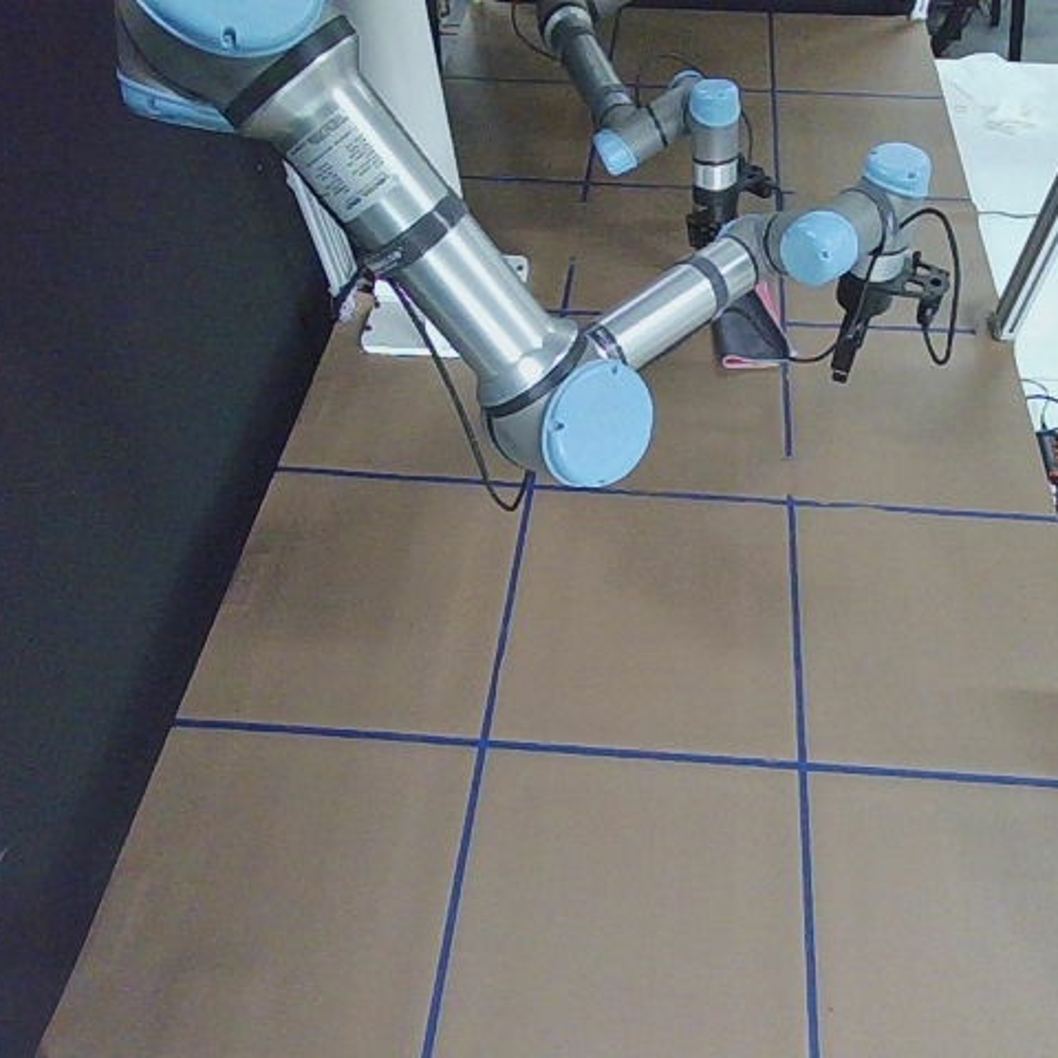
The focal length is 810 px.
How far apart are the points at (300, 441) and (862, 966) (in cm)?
107.8
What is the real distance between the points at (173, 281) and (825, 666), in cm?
101.4
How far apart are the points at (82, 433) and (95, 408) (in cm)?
3.8
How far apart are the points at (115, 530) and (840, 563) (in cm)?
96.7
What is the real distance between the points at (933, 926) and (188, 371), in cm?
120.5
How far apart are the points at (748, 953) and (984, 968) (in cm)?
25.4
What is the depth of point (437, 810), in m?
0.979
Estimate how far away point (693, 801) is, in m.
0.983
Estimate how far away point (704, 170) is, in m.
1.331
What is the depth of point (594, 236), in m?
1.619
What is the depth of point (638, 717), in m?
1.042
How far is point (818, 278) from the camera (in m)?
0.906
